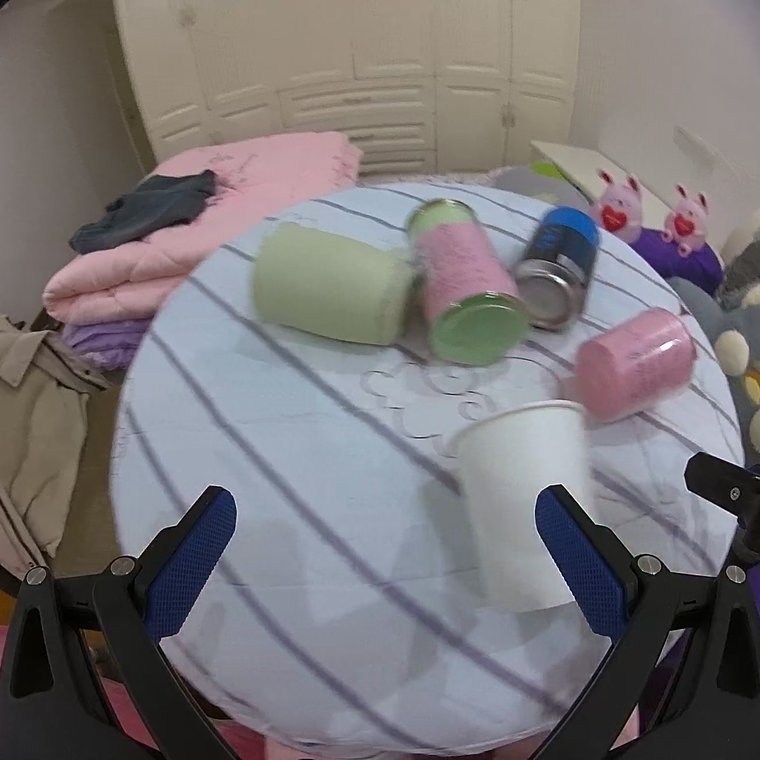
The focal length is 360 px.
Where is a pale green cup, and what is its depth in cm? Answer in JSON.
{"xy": [332, 287], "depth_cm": 22.6}
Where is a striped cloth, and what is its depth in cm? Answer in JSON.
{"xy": [287, 467], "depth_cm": 20.8}
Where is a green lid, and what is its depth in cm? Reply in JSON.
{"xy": [467, 298], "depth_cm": 20.2}
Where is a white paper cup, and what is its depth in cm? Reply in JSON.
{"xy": [522, 497], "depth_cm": 13.7}
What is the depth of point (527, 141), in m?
1.560
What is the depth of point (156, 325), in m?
0.305
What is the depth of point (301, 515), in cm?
19.0
